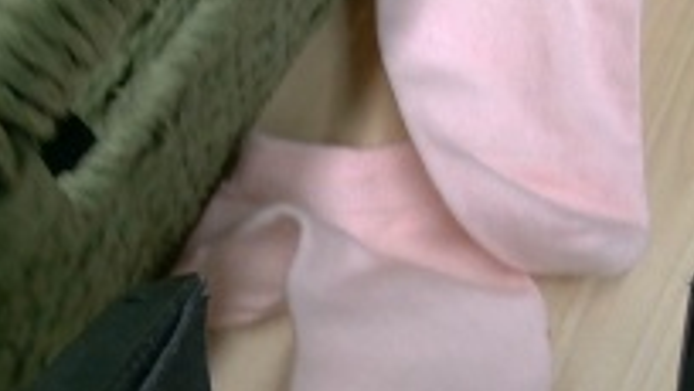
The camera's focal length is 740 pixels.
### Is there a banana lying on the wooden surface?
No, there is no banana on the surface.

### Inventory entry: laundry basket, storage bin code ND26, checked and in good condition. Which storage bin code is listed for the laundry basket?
Bin code ND26

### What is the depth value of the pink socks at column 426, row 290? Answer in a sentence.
I'd say 7.8 inches.

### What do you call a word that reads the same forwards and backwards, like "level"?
A word that reads the same in both directions is called a palindrome.

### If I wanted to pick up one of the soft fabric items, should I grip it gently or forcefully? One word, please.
Gently

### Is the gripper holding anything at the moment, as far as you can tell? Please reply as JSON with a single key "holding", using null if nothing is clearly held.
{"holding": null}

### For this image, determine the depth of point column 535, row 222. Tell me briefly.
7.6 inches.

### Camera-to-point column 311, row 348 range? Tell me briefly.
Somewhere near 7.5 inches.

